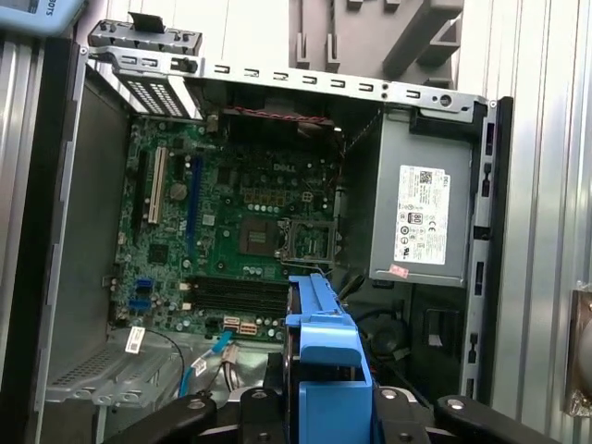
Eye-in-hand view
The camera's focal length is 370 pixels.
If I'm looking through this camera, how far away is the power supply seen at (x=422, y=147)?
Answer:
Around 0.297 m
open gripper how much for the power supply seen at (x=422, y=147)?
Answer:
Around 0.077 m
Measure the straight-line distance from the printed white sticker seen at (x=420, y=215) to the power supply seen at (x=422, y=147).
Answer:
Around 0.055 m
